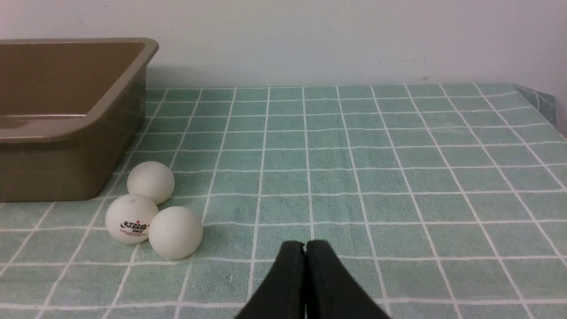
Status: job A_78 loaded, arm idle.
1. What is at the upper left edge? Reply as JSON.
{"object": "brown bin"}
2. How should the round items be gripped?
Gently, around the sides
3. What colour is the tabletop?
Green with white grid lines
4. What depth would a depth sensor at the camera report for the spot at pixel (537,180)? Spell it out.
Thirty-seven centimetres
5. Is the distance from the camera to the bin @ (67,168) smaller than the distance from the camera to the spot at pixel (38,69)? Return a boolean.
True
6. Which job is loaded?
The loaded job is A_78.
7. I'd like the distance from the camera to the trio @ (131,219). Spell it out.
Thirty-one centimetres
